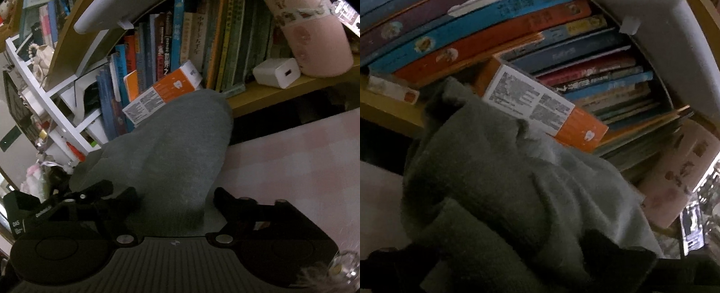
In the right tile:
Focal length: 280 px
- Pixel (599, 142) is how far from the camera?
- It's about 31 cm away.
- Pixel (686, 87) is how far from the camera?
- It's about 33 cm away.
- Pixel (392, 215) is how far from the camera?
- It's about 17 cm away.
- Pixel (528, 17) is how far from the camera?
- It's about 28 cm away.
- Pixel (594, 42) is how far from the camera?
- It's about 31 cm away.
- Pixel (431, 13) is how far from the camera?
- It's about 24 cm away.
